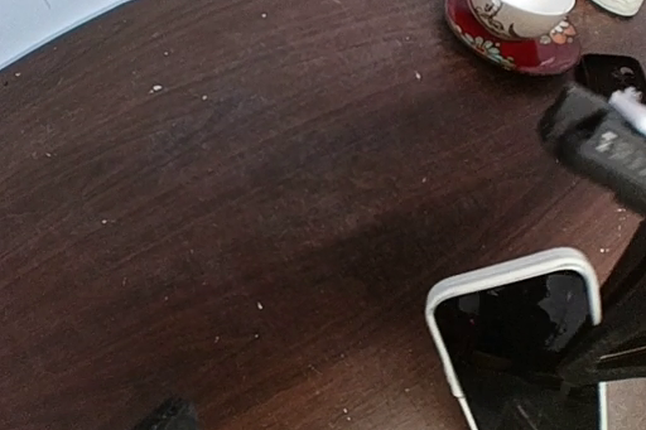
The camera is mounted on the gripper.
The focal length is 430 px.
> With only the camera's flash as light, would the phone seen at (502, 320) receive less flash light than the teacup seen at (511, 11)?
[A] yes
[B] no
[B] no
> If the image centre were the origin and the x-axis pointed right, would the teacup's x value be positive or negative?
[A] positive
[B] negative
[A] positive
> Where should a robot be, left or right of the teacup, to pull it away from the side edge of the picture it's nearest?
[A] right
[B] left
[B] left
> Is the claim 'the phone is not on the left side of the photo' correct?
[A] no
[B] yes
[B] yes
> If the screen darkens row by row starting at the bottom, which of the teacup or the phone goes dark first?
[A] the teacup
[B] the phone
[B] the phone
